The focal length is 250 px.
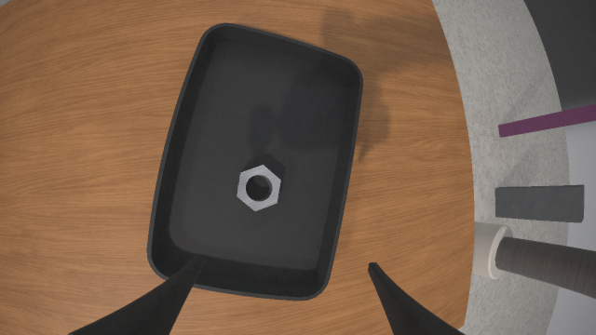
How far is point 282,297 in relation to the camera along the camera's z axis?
17.9 cm

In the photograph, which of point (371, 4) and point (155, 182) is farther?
point (371, 4)

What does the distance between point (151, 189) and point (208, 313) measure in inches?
4.82

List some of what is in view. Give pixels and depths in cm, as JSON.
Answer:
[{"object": "nut", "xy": [273, 188], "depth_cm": 19.2}, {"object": "tray", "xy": [242, 128], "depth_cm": 20.5}]

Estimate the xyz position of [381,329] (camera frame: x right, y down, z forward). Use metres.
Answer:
(0.098, 0.190, 0.234)

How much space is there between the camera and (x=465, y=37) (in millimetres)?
1363

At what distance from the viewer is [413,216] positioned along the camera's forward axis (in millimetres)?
251

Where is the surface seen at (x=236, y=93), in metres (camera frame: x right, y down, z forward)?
(-0.054, -0.065, 0.205)

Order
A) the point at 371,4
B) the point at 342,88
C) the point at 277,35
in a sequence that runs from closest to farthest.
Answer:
the point at 277,35
the point at 342,88
the point at 371,4

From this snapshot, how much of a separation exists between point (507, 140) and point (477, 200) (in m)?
0.662

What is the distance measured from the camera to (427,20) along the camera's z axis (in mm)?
287

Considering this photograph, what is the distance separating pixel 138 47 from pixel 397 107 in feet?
0.914

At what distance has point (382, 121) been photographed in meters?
0.247

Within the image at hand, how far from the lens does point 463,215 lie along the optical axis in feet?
0.908

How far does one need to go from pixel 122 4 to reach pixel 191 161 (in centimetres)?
20.2

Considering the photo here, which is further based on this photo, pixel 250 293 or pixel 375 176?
pixel 375 176

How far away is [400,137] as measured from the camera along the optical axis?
25.2 centimetres

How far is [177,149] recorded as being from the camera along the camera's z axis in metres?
0.189
